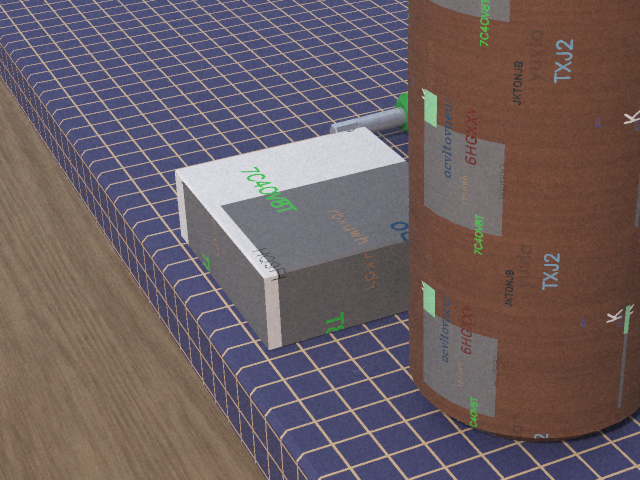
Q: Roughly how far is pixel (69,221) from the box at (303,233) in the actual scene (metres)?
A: approximately 1.614 m
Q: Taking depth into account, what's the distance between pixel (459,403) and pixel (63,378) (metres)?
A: approximately 1.325 m
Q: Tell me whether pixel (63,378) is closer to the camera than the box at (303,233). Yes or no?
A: no
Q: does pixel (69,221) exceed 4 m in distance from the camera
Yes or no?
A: no
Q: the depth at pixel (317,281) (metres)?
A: approximately 0.405 m
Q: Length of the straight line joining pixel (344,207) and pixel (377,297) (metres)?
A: approximately 0.034 m
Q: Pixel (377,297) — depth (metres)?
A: approximately 0.418 m
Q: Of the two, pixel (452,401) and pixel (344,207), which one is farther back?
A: pixel (344,207)
